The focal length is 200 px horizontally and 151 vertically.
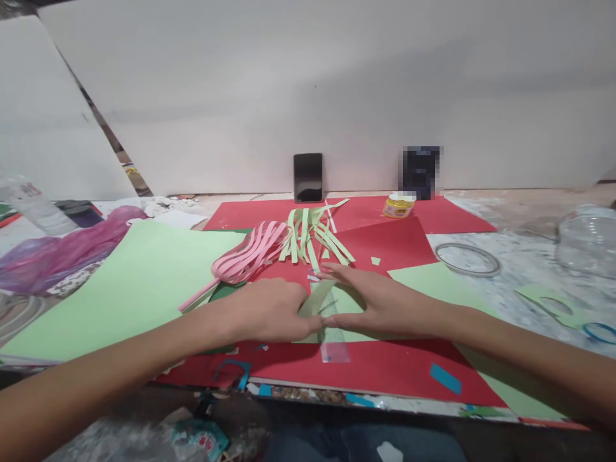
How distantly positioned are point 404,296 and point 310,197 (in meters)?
0.389

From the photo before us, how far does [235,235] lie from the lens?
0.422 metres

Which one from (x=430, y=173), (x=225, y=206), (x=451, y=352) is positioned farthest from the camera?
(x=225, y=206)

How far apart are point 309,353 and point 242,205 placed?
0.475m

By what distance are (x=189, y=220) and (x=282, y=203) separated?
258 millimetres

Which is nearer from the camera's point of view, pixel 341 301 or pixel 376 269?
pixel 341 301

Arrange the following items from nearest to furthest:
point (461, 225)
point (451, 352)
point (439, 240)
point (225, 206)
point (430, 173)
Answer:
point (451, 352), point (439, 240), point (461, 225), point (430, 173), point (225, 206)

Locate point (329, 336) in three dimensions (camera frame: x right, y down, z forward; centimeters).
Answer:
(2.4, 16.5, 24.5)

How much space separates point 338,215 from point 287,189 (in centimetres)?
21.5

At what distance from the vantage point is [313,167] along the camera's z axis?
52.4 cm

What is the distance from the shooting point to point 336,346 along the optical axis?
23.6 cm

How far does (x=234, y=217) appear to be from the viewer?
0.500 meters

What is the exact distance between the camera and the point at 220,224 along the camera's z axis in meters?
0.469

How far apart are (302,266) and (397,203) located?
0.283m

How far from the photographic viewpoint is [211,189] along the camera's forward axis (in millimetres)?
611

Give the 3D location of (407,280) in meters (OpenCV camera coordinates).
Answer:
(0.145, 0.097, 0.324)

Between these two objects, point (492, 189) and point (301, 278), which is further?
point (492, 189)

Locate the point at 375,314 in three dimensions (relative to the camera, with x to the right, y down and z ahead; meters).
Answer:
(0.071, 0.120, 0.232)

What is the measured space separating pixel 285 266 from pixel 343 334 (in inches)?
5.82

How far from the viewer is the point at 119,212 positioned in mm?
407

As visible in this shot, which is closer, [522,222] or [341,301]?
[341,301]

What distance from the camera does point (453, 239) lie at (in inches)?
16.24

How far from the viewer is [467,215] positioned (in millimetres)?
485
